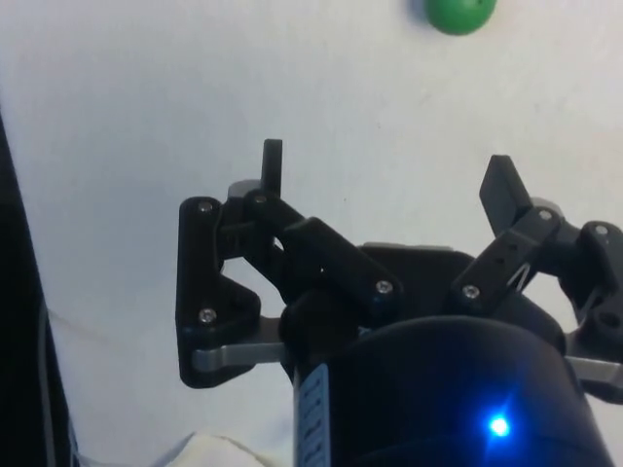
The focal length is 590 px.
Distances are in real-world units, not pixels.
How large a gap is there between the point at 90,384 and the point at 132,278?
0.541 feet

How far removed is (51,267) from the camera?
520mm

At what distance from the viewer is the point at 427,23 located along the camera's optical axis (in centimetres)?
38.8

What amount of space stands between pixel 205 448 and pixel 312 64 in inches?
18.18

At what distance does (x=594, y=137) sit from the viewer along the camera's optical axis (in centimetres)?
44.1

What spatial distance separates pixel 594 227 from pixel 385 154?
0.286m

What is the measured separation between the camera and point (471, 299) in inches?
5.22

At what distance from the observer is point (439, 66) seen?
0.406 m

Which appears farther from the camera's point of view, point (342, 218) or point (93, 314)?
point (93, 314)

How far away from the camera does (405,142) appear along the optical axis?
44.4 centimetres

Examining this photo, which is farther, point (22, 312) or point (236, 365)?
point (22, 312)

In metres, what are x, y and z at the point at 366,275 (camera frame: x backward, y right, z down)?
(-0.141, 0.013, 0.008)

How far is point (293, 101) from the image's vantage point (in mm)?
423

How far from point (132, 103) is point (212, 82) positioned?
0.199 feet

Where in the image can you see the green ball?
(458, 13)

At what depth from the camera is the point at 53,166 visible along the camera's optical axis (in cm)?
45.6

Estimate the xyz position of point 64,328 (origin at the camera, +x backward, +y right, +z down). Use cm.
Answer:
(-56.9, -23.7, 8.1)

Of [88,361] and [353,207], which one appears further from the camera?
[88,361]
